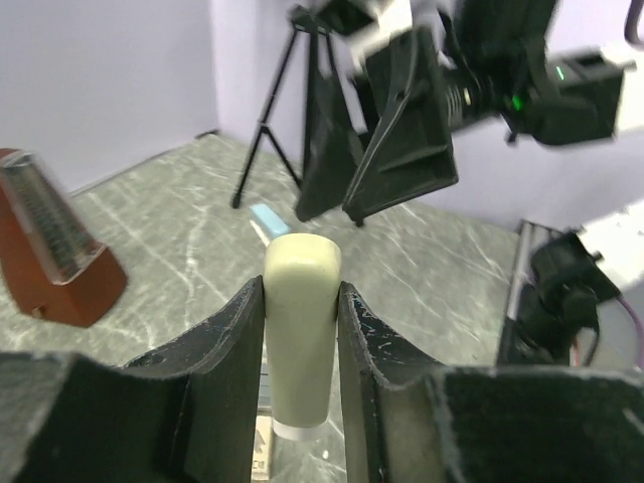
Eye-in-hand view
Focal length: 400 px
Which one's nearer, pixel [164, 150] or the stapler at [303, 351]?
stapler at [303, 351]
What's the distance to pixel [259, 416] from the camera position in millimetres? Just the number.
392
How far away from the viewer does pixel [601, 55] sit in millimetres? Just the number.
299
